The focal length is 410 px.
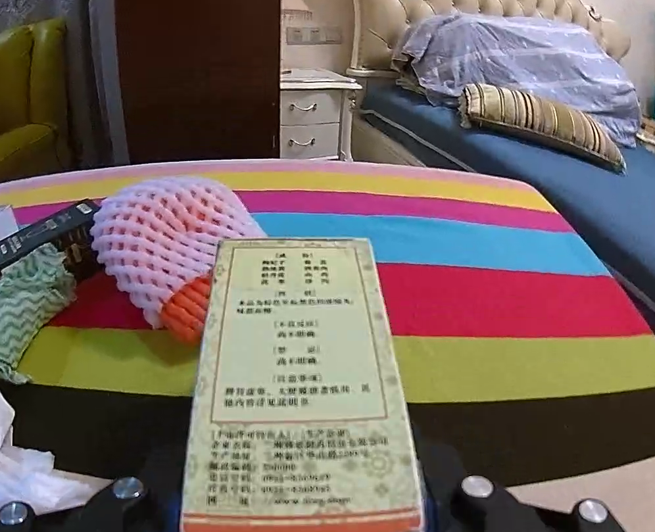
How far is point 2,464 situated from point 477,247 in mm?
310

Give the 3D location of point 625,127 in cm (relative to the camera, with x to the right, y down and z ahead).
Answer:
(141.5, -70.3, 147.2)

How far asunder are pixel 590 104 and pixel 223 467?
6.352 ft

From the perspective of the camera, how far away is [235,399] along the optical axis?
0.09 m

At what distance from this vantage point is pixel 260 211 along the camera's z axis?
31.4 cm

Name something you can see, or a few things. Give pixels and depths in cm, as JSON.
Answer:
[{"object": "carton", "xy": [299, 391], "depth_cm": 9.0}]

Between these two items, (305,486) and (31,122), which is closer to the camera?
(305,486)

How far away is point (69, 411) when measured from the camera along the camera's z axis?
152 mm

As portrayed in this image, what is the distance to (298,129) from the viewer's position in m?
1.57

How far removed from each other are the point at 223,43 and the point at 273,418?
2.169 feet

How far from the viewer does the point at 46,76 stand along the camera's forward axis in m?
1.10

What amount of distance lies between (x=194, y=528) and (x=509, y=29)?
71.69 inches

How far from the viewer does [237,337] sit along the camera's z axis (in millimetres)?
102

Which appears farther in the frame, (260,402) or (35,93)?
(35,93)

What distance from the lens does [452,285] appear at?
247 millimetres

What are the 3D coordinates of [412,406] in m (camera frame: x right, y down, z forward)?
(0.039, 0.062, 0.171)

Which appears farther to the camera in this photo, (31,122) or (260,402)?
(31,122)

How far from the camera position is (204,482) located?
0.229 feet
